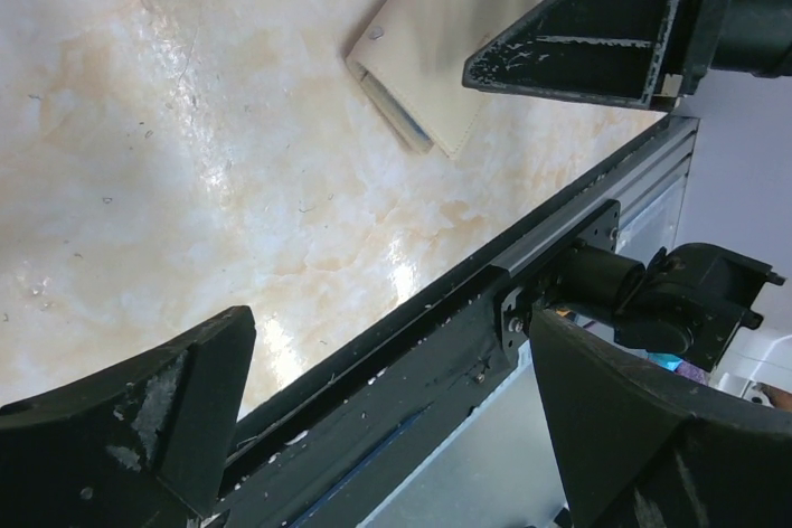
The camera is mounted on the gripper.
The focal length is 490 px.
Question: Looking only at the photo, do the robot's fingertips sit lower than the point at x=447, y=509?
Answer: no

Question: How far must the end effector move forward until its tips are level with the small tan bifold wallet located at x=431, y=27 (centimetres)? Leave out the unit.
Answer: 17.7

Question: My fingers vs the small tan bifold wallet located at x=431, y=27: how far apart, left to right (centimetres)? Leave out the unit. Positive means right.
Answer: 2.2

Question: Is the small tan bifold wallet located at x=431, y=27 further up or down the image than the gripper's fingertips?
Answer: up

